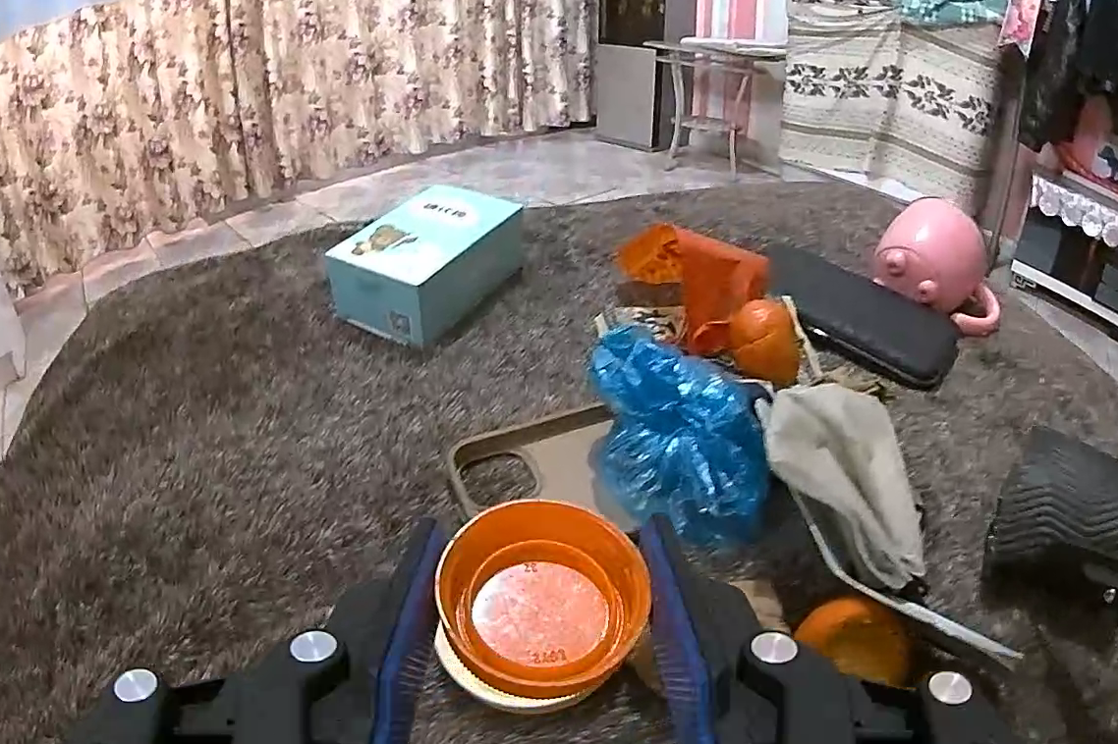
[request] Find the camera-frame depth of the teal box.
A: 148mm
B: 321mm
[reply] B: 321mm
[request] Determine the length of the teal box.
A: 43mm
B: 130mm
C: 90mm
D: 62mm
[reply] B: 130mm
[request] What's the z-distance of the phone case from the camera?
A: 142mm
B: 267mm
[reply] B: 267mm
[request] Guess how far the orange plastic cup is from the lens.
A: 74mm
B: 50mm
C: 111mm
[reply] C: 111mm
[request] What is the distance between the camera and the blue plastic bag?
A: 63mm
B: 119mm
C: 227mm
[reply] C: 227mm
